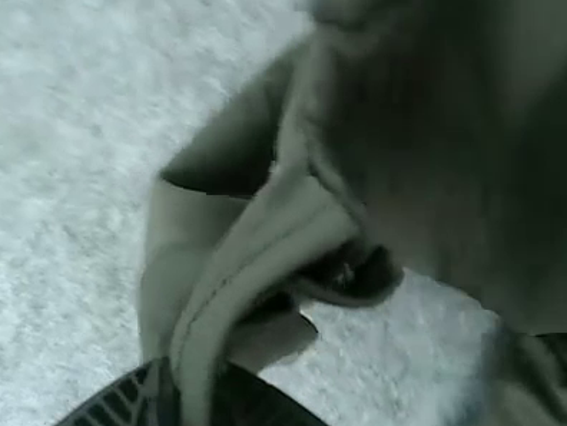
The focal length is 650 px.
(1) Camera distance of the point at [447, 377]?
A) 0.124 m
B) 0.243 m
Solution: B) 0.243 m
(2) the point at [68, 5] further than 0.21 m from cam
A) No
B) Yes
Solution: B) Yes
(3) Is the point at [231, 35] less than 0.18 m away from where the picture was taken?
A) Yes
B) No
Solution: B) No
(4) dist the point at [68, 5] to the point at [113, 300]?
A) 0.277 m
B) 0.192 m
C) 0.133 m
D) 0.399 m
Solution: C) 0.133 m
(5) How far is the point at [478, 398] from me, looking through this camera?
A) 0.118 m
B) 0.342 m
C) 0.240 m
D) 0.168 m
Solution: C) 0.240 m
